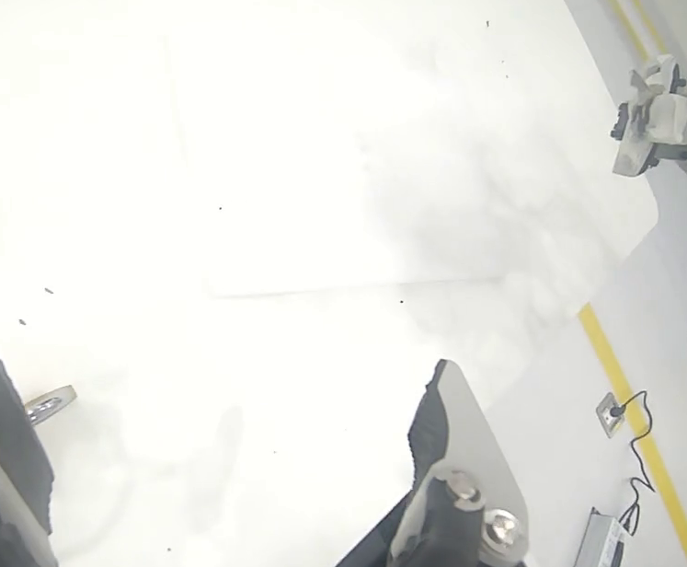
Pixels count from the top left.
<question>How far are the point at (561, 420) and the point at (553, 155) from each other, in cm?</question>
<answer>My estimate is 118.7 cm.</answer>
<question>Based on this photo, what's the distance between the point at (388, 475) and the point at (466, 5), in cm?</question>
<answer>Somewhere around 50.8 cm.</answer>
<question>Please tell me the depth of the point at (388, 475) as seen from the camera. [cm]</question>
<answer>Its depth is about 33.3 cm.</answer>
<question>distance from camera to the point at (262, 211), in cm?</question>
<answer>I'd say 32.1 cm.</answer>
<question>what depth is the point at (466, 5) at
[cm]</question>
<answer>The point at (466, 5) sits about 55.5 cm away.</answer>
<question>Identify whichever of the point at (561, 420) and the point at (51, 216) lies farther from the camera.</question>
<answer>That would be the point at (561, 420).</answer>
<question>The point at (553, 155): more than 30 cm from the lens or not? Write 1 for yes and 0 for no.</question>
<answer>1</answer>
